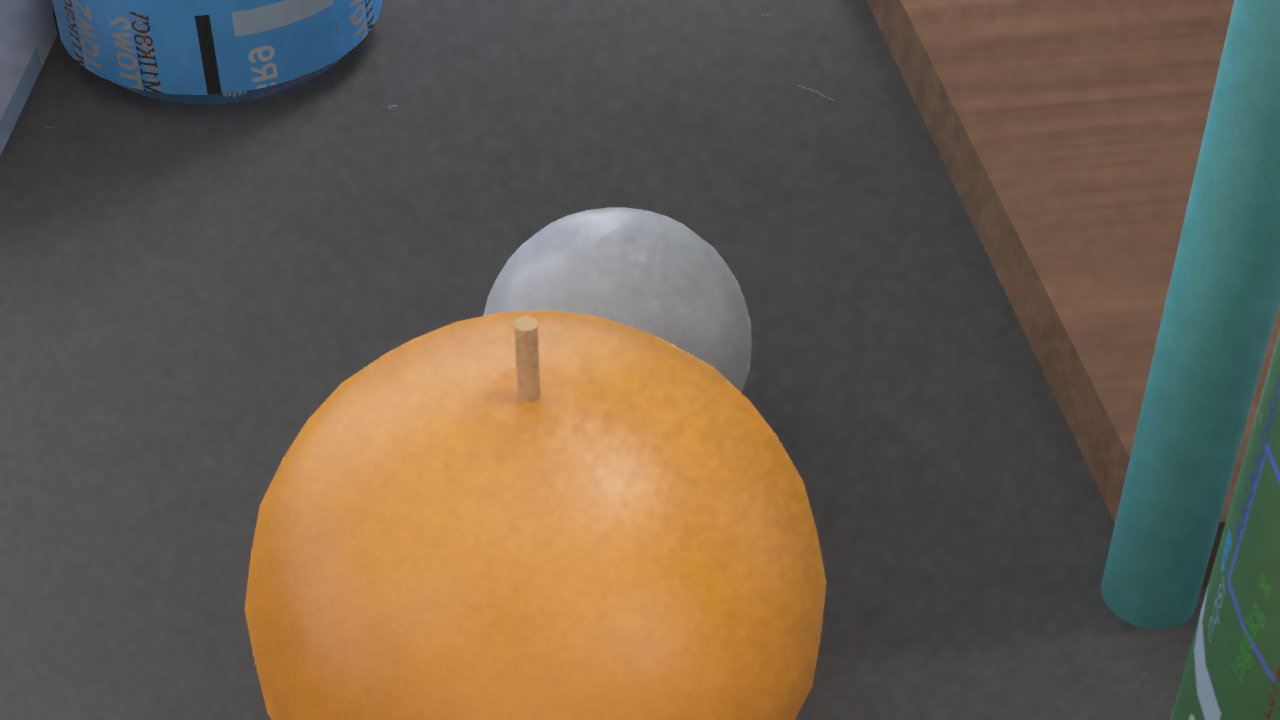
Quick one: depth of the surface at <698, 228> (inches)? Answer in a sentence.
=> It's about 13.6in away.
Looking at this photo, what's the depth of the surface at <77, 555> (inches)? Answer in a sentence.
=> The camera is 11.2in from the surface at <77, 555>.
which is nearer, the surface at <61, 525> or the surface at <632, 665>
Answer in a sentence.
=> Pretty sure it's the surface at <632, 665>.
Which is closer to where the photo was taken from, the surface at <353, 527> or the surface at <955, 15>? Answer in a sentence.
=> It's the surface at <353, 527>.
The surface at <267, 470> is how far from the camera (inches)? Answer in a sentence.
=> I'd say 11.7in.
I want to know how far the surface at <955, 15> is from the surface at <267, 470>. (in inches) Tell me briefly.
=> 6.3in or so.
